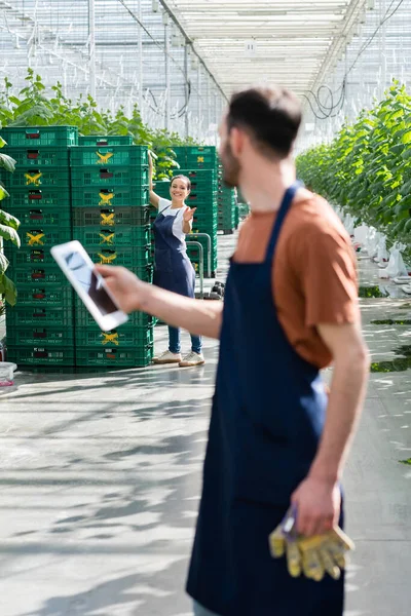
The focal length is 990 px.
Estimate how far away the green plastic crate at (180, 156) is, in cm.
1370.3
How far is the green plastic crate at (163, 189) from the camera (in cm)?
1178.9
